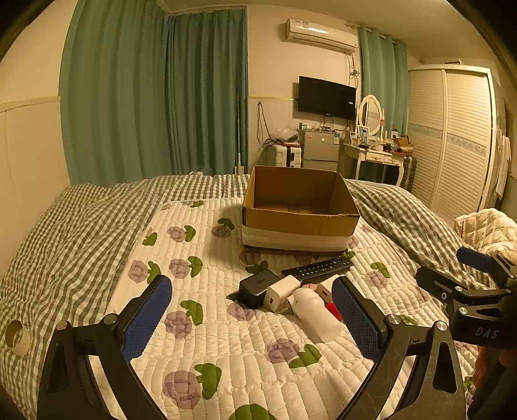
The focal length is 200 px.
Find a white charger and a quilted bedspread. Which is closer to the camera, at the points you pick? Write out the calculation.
White charger: pixel (275, 299), depth: about 28.7 cm
Quilted bedspread: pixel (216, 358), depth: about 19.3 cm
Compare the depths: 19.3 < 28.7
Closer to the camera: quilted bedspread
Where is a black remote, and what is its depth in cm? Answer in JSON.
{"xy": [322, 268], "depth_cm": 35.8}
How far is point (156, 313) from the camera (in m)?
0.085
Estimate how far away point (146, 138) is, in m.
1.492
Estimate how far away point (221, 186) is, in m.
0.643
